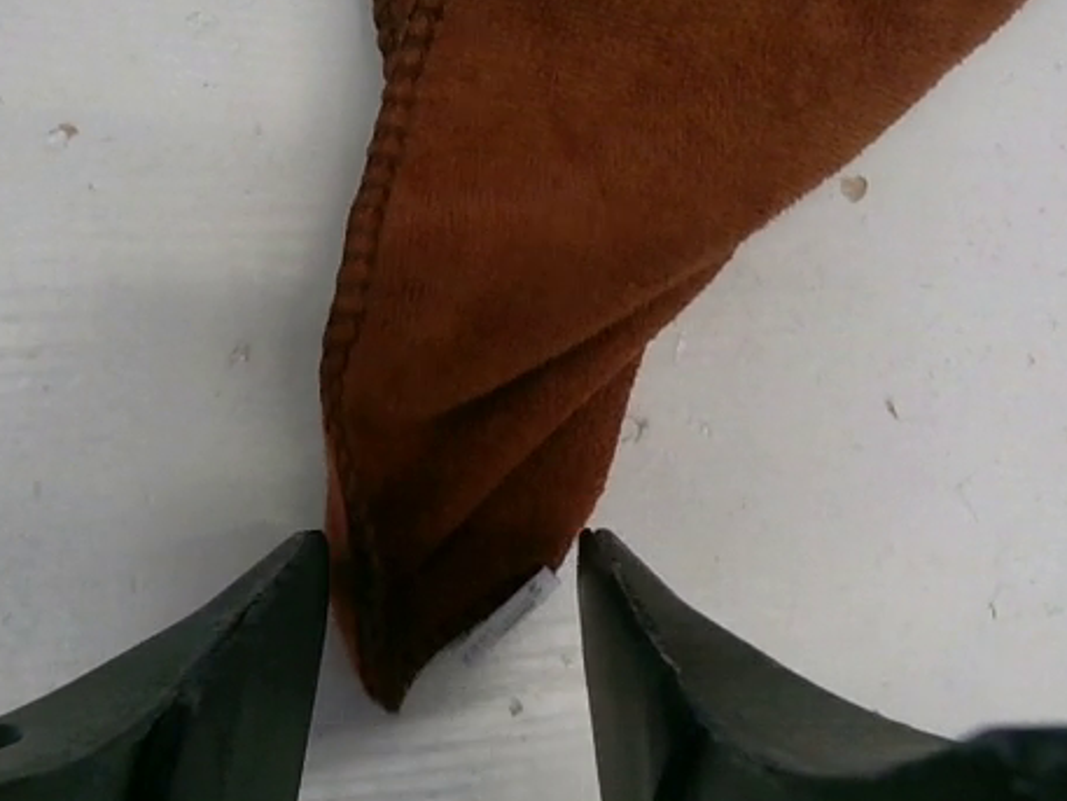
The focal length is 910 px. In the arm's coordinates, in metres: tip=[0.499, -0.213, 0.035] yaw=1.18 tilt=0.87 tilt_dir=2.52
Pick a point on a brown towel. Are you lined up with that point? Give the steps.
Brown towel: pixel (647, 26)
Spot straight below the gripper: (448, 540)
Gap right in the image ≈ 0.028 m
Gap up in the image ≈ 0.083 m
Image right, in the arm's axes = (cos(yaw), sin(yaw)) = (cos(1.18), sin(1.18)) = (0.381, 0.925)
Image up, in the arm's axes = (-sin(yaw), cos(yaw)) = (-0.925, 0.381)
Move = gap right × image right + gap up × image up = 0.028 × (0.381, 0.925) + 0.083 × (-0.925, 0.381) = (-0.066, 0.058) m
Target = tip + move = (0.499, -0.213) + (-0.066, 0.058) = (0.433, -0.155) m
Distance to move = √((-0.066)² + 0.058²) = 0.088 m
Lined up (within 0.02 m)? 0.088 ≥ 0.02, so no
